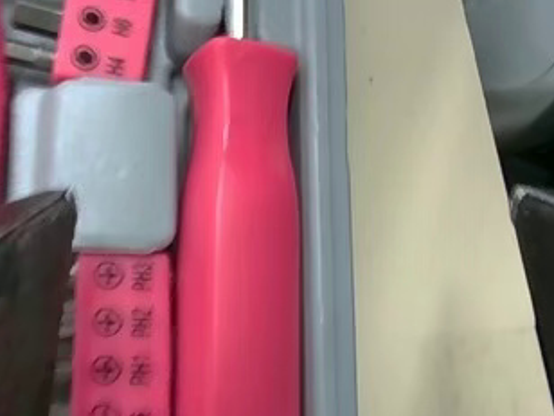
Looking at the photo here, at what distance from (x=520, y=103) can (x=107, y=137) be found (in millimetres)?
262

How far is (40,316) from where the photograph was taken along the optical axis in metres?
0.080

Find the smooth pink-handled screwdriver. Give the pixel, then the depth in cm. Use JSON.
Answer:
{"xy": [238, 292], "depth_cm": 11.1}

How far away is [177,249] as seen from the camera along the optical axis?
0.117m

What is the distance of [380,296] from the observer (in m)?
0.144

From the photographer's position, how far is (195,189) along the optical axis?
118 mm

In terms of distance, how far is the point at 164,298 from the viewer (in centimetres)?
11.2

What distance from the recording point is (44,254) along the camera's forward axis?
0.081 m

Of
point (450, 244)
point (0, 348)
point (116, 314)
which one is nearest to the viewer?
point (0, 348)

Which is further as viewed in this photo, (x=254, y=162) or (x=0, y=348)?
(x=254, y=162)

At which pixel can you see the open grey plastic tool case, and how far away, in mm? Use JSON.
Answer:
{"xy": [326, 78], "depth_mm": 132}

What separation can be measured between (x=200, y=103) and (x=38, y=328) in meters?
0.057

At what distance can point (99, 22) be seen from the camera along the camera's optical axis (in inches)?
4.92

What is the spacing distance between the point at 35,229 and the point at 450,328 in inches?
3.75

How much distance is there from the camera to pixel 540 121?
1.085ft

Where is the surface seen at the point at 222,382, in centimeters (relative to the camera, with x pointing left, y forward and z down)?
(0.8, 10.6, 2.6)

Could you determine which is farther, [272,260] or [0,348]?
[272,260]

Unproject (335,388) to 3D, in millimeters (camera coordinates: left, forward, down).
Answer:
(-9, 115, 29)

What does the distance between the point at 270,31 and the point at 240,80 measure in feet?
0.053
